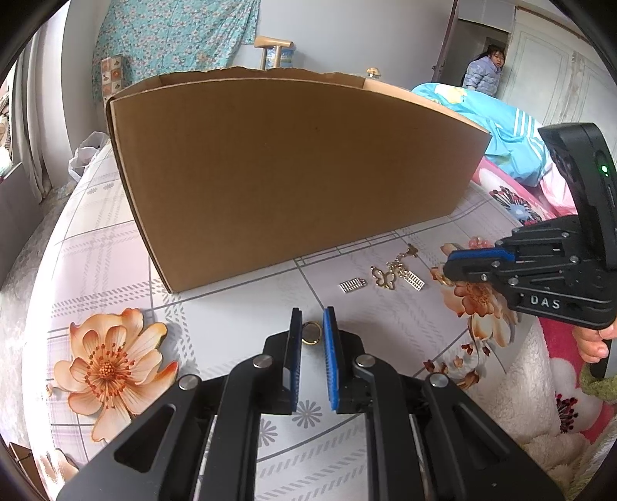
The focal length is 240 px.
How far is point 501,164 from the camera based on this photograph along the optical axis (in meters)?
0.466

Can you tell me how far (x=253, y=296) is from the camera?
0.452 ft

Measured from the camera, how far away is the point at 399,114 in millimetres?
101

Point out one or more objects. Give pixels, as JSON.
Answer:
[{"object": "gold ring", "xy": [311, 332]}]

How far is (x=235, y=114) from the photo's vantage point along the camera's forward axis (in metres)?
0.072

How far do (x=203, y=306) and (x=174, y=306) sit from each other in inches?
0.74

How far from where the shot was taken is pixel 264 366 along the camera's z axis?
0.072m

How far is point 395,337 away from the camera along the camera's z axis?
0.132 m

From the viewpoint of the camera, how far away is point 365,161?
0.393ft

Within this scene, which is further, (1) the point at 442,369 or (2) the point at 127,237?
(2) the point at 127,237

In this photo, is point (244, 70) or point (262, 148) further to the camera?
point (244, 70)

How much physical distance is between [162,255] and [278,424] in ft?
0.329

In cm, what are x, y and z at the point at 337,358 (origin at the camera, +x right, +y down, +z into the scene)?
(1.0, 3.4, 7.6)

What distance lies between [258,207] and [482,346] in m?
0.178

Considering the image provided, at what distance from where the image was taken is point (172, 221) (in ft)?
0.306

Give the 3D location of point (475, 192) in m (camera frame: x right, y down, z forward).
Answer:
(0.246, -0.099, 0.276)

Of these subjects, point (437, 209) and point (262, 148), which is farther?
point (437, 209)
